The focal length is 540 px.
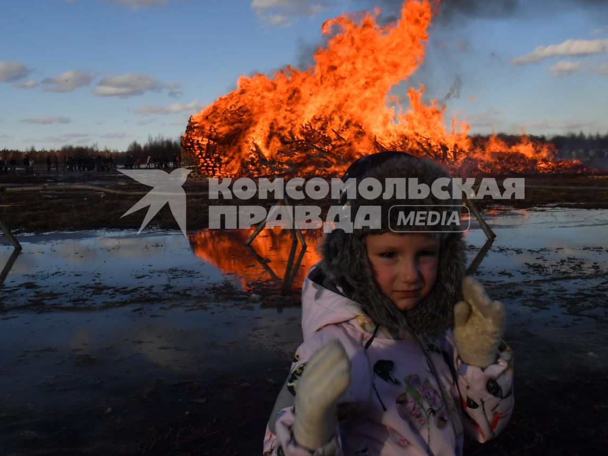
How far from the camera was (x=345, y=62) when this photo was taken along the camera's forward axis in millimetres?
13872

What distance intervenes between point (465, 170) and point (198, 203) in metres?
11.4

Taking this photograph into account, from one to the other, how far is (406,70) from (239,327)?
9.88 m

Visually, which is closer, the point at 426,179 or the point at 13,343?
the point at 426,179

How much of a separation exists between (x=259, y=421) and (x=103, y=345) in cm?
253

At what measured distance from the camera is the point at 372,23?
14.2 m

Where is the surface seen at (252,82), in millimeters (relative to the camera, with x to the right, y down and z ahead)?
(-1391, -3942, 14445)

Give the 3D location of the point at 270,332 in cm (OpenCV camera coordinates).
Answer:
(-38, 117, 618)

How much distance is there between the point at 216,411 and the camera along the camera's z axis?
4.33 meters

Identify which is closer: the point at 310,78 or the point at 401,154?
the point at 401,154

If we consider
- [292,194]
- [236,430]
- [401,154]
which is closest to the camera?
[401,154]

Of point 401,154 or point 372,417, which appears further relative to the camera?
point 401,154

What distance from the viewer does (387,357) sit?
1894 mm

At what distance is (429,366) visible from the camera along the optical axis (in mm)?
1974

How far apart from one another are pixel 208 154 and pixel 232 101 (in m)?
1.54

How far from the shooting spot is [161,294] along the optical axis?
26.2 feet

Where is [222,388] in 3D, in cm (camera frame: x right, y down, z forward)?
(-70, 138, 477)

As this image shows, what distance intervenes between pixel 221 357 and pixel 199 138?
9.92 meters

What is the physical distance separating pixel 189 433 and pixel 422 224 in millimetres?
2783

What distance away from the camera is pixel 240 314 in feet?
22.6

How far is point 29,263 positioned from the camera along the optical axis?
1044 centimetres

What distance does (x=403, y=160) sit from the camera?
2159mm

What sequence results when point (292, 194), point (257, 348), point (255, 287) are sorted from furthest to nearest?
point (292, 194)
point (255, 287)
point (257, 348)
